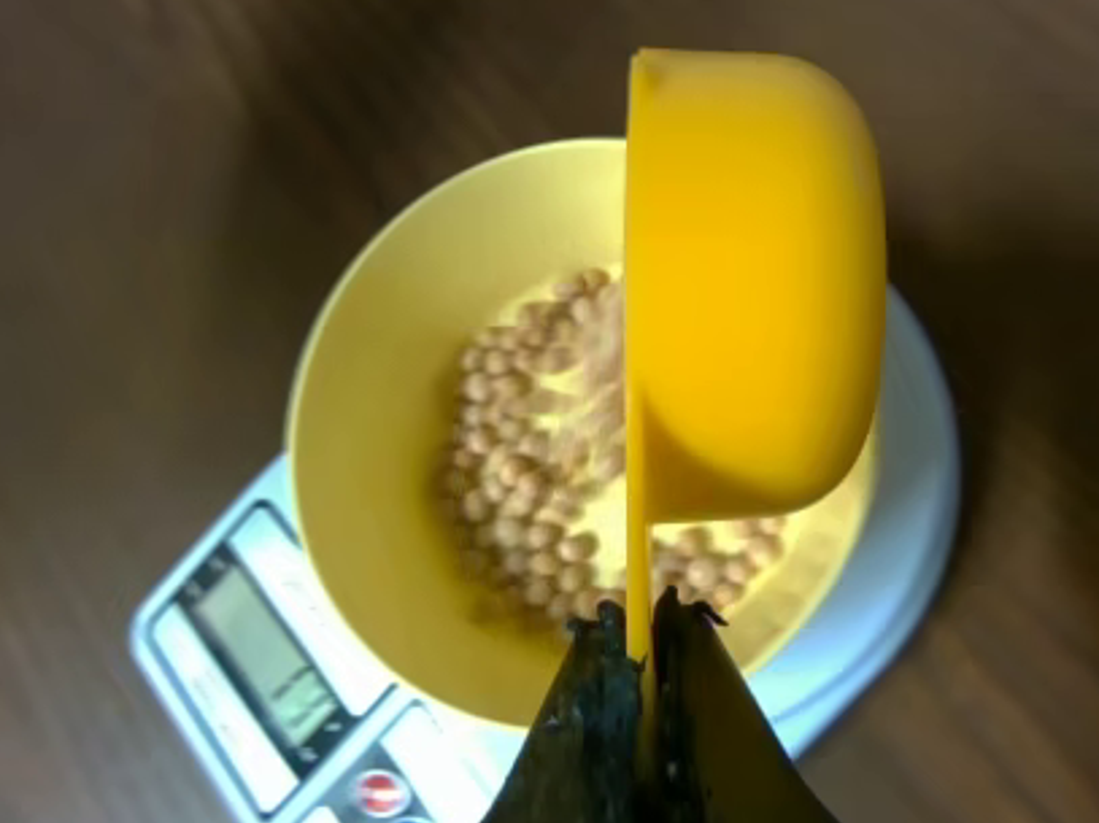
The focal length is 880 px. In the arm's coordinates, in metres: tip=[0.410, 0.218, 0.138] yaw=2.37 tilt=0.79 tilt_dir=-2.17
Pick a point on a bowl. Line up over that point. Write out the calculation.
Bowl: pixel (514, 222)
Going straight down, the gripper lands at: (716, 697)
Gap right in the picture ≈ -0.038 m
Gap up in the picture ≈ 0.104 m
Picture right, in the arm's axes = (cos(yaw), sin(yaw)) = (cos(2.37), sin(2.37)) = (-0.717, 0.697)
Picture up, in the arm's axes = (-sin(yaw), cos(yaw)) = (-0.697, -0.717)
Move = gap right × picture right + gap up × picture up = -0.038 × (-0.717, 0.697) + 0.104 × (-0.697, -0.717) = (-0.045, -0.101) m
Goal = tip + move = (0.410, 0.218) + (-0.045, -0.101) = (0.365, 0.117) m
Distance to move = √((-0.045)² + (-0.101)²) = 0.111 m
Lined up already (within 0.02 m)? 0.111 ≥ 0.02, so no
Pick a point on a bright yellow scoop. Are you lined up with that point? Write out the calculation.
Bright yellow scoop: pixel (754, 203)
Going straight down, the gripper lands at: (716, 697)
Gap right in the picture ≈ 0.018 m
Gap up in the picture ≈ 0.051 m
Picture right, in the arm's axes = (cos(yaw), sin(yaw)) = (cos(2.37), sin(2.37)) = (-0.717, 0.697)
Picture up, in the arm's axes = (-sin(yaw), cos(yaw)) = (-0.697, -0.717)
Move = gap right × picture right + gap up × picture up = 0.018 × (-0.717, 0.697) + 0.051 × (-0.697, -0.717) = (-0.048, -0.024) m
Goal = tip + move = (0.410, 0.218) + (-0.048, -0.024) = (0.362, 0.194) m
Distance to move = √((-0.048)² + (-0.024)²) = 0.054 m
Lined up (within 0.02 m)? 0.054 ≥ 0.02, so no
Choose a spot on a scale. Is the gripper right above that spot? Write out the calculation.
Scale: pixel (360, 773)
Going straight down, the gripper lands at: (716, 697)
Gap right in the picture ≈ -0.091 m
Gap up in the picture ≈ -0.019 m
Picture right, in the arm's axes = (cos(yaw), sin(yaw)) = (cos(2.37), sin(2.37)) = (-0.717, 0.697)
Picture up, in the arm's axes = (-sin(yaw), cos(yaw)) = (-0.697, -0.717)
Move = gap right × picture right + gap up × picture up = -0.091 × (-0.717, 0.697) + (-0.019) × (-0.697, -0.717) = (0.078, -0.050) m
Goal = tip + move = (0.410, 0.218) + (0.078, -0.050) = (0.488, 0.168) m
Distance to move = √(0.078² + (-0.050)²) = 0.093 m
Lined up (within 0.02 m)? 0.093 ≥ 0.02, so no
